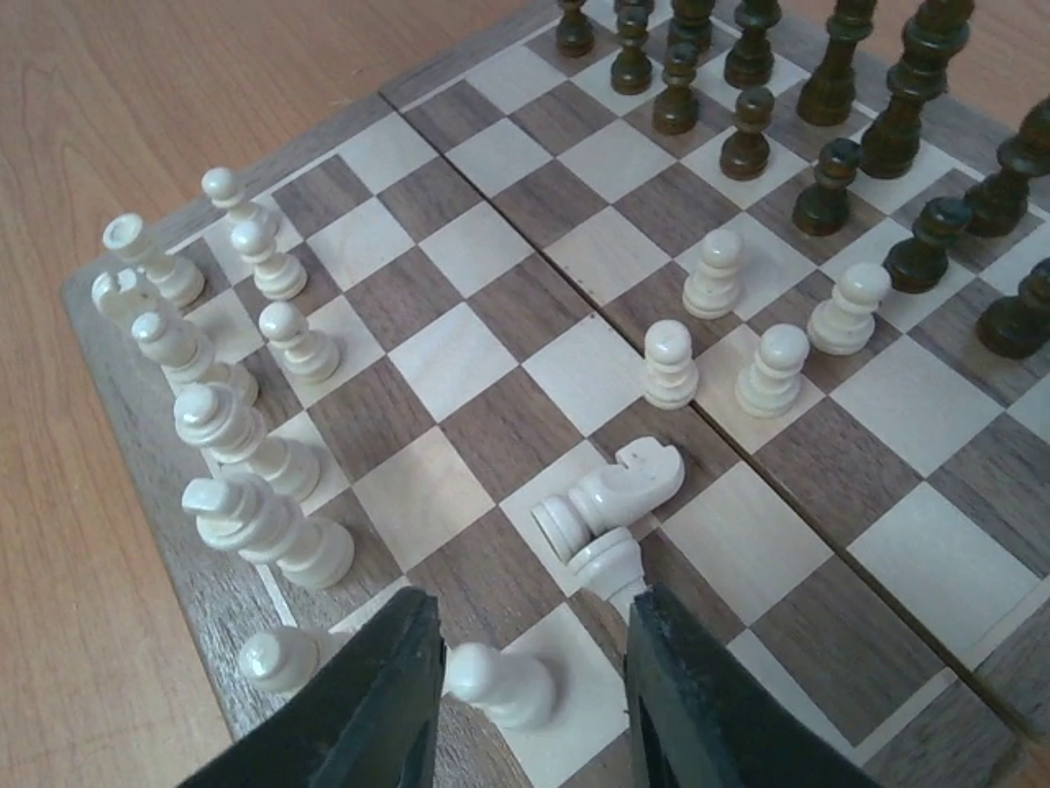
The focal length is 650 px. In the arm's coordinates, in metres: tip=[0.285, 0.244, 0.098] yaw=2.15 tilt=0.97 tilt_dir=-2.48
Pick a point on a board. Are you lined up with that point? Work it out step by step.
Board: pixel (486, 384)
Going straight down, the gripper lands at: (567, 669)
Offset right in the image ≈ -0.022 m
Offset up in the image ≈ 0.076 m
Image right, in the arm's axes = (cos(yaw), sin(yaw)) = (cos(2.15), sin(2.15)) = (-0.547, 0.837)
Image up, in the arm's axes = (-sin(yaw), cos(yaw)) = (-0.837, -0.547)
Move = offset right · image right + offset up · image up = -0.022 · (-0.547, 0.837) + 0.076 · (-0.837, -0.547) = (-0.052, -0.060) m
Target = tip + move = (0.285, 0.244) + (-0.052, -0.060) = (0.233, 0.184) m
Length of the move = √((-0.052)² + (-0.060)²) = 0.079 m
Lined up (within 0.02 m)? 0.079 ≥ 0.02, so no
